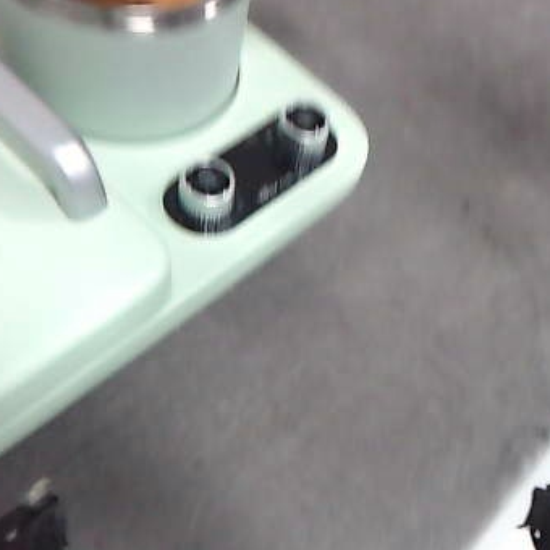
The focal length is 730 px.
Measure the sideways offset of the knob at x=207, y=185 from the jaws.
Approximately 5.5 centimetres to the left.
Is the gripper to the left of the pot at x=128, y=71 in the image?
No.
Going by the picture from the wrist, should the gripper shift up or shift down to point at the pot at x=128, y=71?
Should be up.
